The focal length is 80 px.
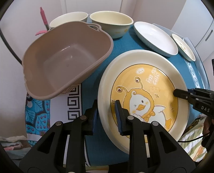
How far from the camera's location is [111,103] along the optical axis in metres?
0.130

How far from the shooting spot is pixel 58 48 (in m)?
0.172

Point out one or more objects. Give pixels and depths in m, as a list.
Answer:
- brown tub [64,64]: 0.174 m

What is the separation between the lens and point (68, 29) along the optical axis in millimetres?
150

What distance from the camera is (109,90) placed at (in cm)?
13.3

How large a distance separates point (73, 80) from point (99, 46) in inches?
3.82

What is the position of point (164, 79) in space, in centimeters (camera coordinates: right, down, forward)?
(14.2, -1.2, 16.3)

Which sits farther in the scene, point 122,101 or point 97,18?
point 97,18

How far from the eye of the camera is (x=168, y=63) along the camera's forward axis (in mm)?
149

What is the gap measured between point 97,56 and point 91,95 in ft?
0.277

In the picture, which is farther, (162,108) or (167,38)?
(167,38)

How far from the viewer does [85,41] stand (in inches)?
6.72

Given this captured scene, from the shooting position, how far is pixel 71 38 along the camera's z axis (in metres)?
0.172

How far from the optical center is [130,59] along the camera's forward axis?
5.97 inches

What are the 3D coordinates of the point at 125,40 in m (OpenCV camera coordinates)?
(0.060, -0.140, 0.227)

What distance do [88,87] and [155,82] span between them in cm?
14.7

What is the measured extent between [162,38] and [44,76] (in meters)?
0.435
